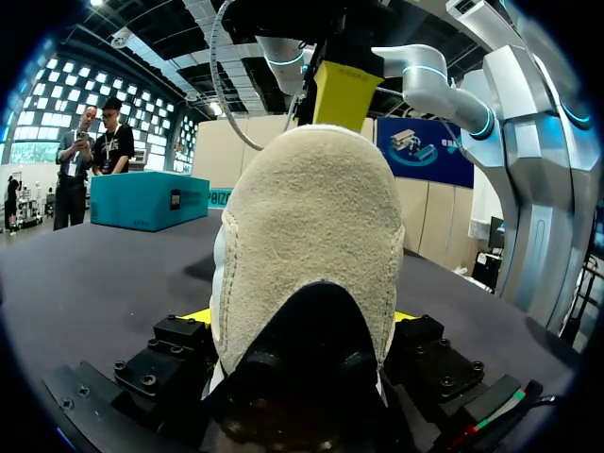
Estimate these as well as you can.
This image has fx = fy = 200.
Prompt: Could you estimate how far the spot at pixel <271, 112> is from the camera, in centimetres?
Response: Looks like 647.5cm.

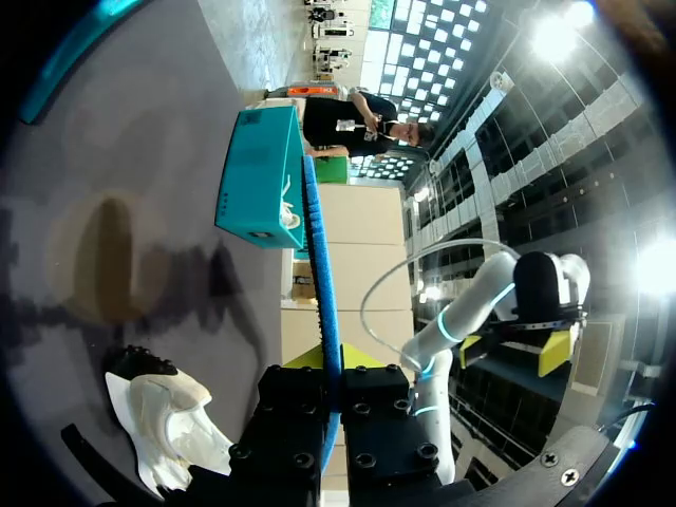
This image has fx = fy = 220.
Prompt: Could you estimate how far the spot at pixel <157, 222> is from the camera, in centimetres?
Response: Looks like 23.0cm.

